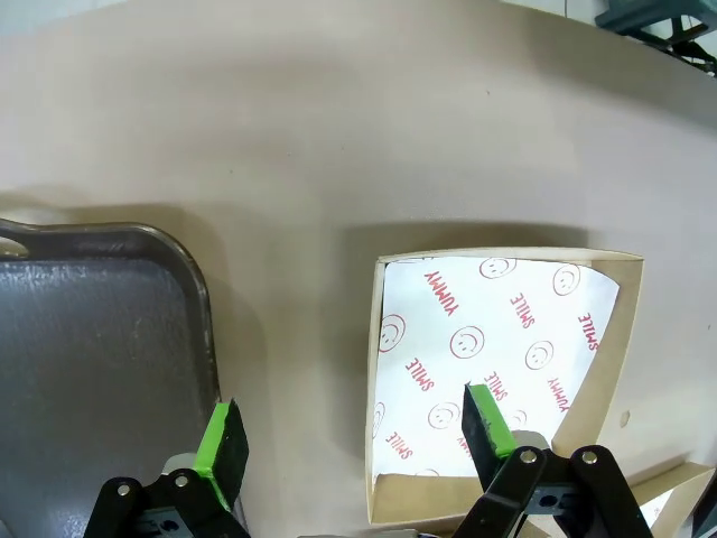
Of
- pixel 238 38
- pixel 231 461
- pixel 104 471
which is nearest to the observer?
pixel 231 461

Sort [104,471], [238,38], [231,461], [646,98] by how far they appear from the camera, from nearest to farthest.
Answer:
[231,461] < [238,38] < [646,98] < [104,471]

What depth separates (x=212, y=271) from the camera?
0.565 feet

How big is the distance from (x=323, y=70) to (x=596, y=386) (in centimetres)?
21.3

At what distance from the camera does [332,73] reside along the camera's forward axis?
156 millimetres

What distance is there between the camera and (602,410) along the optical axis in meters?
0.185

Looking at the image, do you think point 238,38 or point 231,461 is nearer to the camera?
point 231,461

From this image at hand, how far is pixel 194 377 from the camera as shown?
0.593 ft

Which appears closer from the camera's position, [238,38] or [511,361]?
[238,38]

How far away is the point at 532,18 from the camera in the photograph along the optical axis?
0.508 ft

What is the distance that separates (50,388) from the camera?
17.6cm

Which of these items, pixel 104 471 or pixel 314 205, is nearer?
pixel 314 205

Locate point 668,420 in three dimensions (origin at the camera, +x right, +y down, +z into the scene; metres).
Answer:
(0.245, 0.116, 0.238)

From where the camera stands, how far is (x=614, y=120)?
17.2cm

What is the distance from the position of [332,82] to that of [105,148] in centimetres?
10.5

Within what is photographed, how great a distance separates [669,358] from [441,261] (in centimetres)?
19.3

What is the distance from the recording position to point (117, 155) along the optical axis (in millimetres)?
154

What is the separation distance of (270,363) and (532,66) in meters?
0.189

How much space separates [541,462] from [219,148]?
0.161 m

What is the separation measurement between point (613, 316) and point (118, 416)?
271 mm

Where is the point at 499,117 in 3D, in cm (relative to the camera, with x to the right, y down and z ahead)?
(6.4, -7.1, 16.7)

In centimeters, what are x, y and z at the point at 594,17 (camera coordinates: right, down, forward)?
(71.0, -77.1, 89.3)

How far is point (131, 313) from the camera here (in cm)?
17.0
